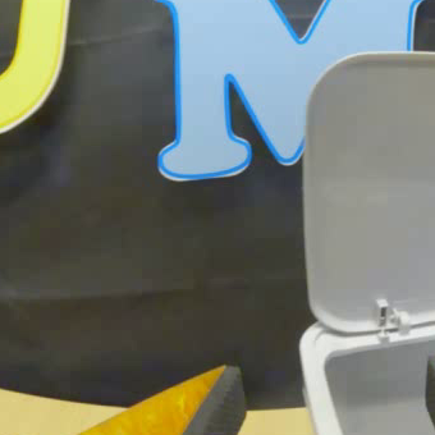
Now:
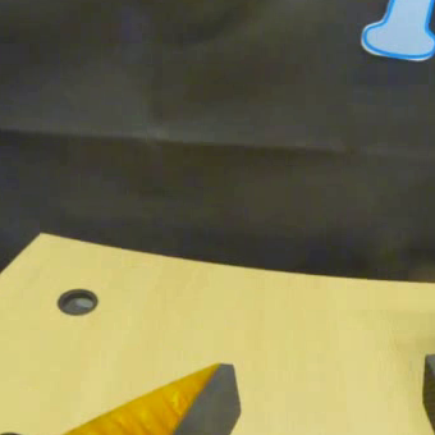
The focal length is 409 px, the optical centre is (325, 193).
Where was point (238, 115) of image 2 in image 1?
[67, 267]
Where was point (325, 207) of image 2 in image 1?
[183, 348]
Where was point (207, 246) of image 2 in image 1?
[91, 393]
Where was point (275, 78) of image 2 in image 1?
[88, 223]
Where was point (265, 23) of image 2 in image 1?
[63, 167]
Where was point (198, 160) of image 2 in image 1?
[50, 314]
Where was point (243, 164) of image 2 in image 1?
[89, 314]
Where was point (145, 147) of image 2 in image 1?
[5, 305]
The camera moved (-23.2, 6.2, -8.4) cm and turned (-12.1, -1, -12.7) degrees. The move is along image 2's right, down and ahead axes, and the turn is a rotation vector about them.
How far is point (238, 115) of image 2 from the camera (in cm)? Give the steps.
In image 1: (67, 267)
Lens distortion: too large to triangulate
Depth ≈ 58.3 cm
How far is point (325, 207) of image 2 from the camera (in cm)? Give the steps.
In image 1: (183, 348)
Lens distortion: too large to triangulate
Depth ≈ 65.0 cm
